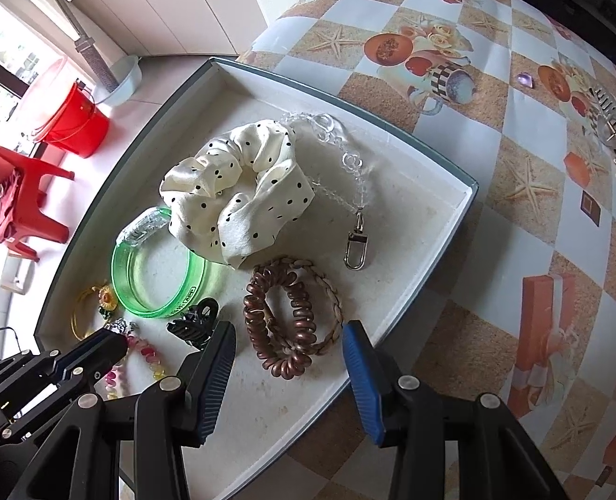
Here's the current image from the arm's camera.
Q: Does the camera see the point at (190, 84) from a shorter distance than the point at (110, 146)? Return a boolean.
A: True
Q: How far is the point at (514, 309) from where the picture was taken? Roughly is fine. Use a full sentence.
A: The scene depth at the point at (514, 309) is 14 cm.
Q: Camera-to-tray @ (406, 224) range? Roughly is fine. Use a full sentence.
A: The distance between the lens and the tray @ (406, 224) is 16 cm.
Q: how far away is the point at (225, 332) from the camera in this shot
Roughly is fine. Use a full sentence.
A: The depth of the point at (225, 332) is 11 cm.
